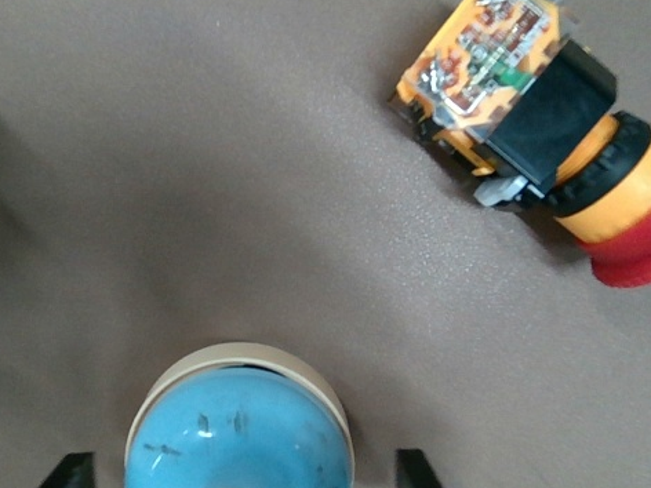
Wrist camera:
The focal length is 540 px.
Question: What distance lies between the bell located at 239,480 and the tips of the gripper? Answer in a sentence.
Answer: The gap between the jaw tips and the bell located at 239,480 is about 44 millimetres.

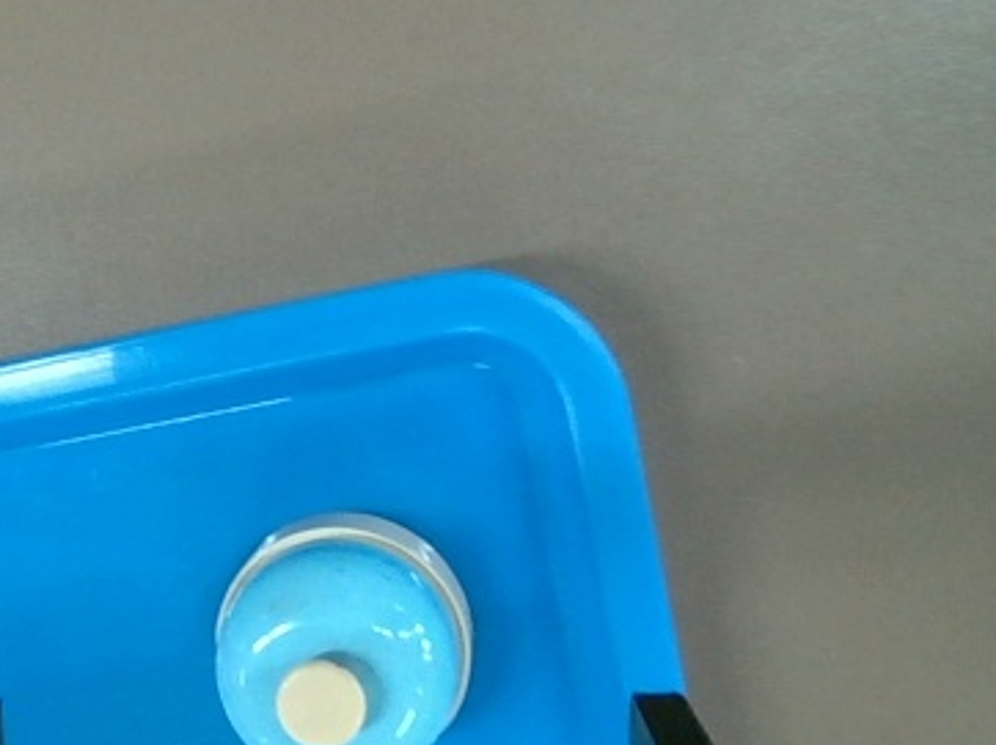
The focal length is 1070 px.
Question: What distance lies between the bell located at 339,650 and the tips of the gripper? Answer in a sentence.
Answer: The gap between the jaw tips and the bell located at 339,650 is about 76 millimetres.

